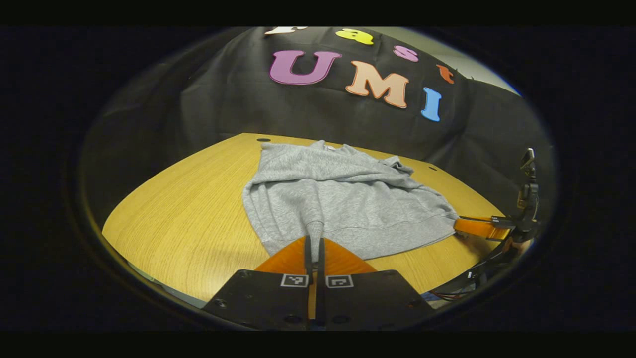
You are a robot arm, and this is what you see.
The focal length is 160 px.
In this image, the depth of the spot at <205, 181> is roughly 22 centimetres.
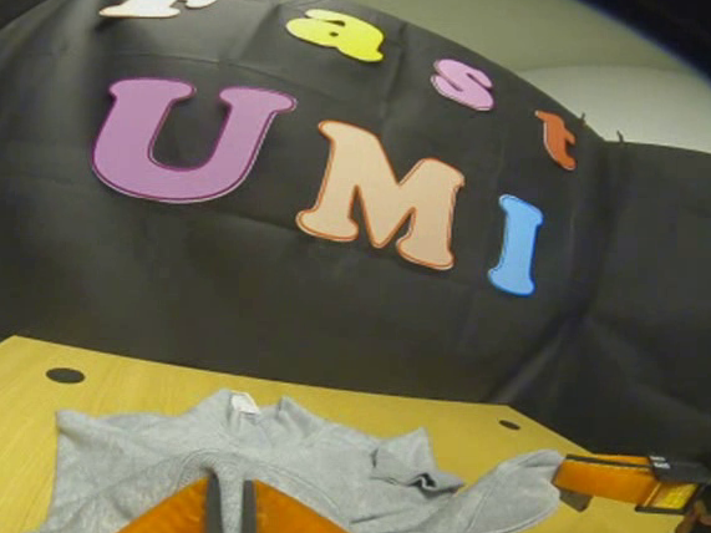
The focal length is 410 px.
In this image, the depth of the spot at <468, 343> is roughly 85 centimetres.
